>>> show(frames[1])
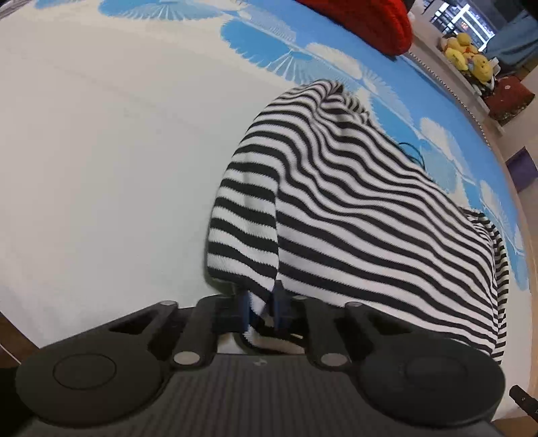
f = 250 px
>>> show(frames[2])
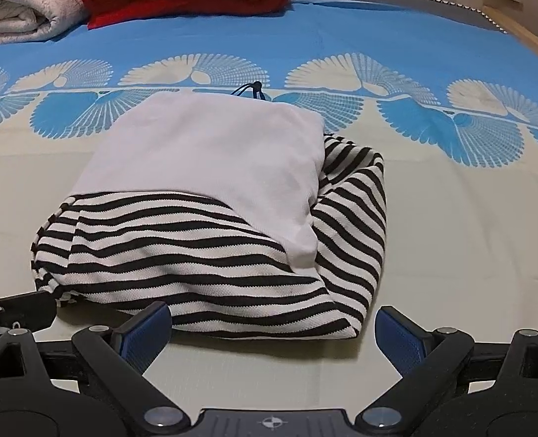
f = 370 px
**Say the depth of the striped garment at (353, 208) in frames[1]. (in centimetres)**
18.7 centimetres.

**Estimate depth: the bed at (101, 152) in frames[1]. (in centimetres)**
16.3 centimetres.

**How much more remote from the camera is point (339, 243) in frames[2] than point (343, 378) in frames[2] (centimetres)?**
5.2 centimetres.

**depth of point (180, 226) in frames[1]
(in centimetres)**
16.6 centimetres.

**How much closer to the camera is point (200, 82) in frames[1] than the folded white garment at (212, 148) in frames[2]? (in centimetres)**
10.5 centimetres.

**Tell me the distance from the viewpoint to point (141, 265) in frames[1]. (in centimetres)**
14.6 centimetres.

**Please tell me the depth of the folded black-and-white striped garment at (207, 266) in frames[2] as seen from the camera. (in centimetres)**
25.9 centimetres.

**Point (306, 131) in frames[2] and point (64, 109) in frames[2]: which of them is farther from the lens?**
Point (64, 109) in frames[2].

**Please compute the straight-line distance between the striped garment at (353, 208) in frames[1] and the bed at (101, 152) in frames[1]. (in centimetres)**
20.6 centimetres.

